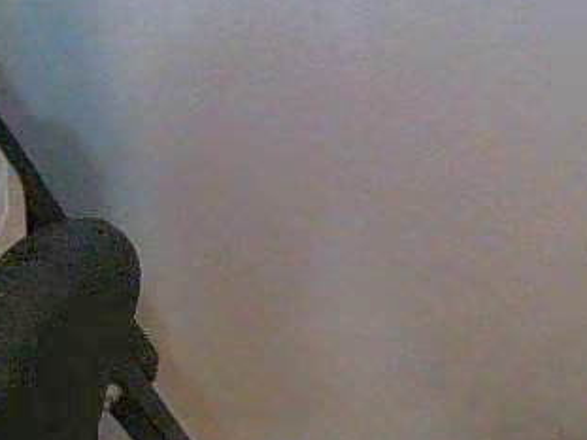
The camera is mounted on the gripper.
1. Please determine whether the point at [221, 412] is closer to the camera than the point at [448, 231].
No.
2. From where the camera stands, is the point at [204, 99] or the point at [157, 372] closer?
point at [204, 99]
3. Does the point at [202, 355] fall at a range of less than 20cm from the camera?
No.
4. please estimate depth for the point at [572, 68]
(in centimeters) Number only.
32.5
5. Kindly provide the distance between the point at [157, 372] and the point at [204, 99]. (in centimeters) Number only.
27.5
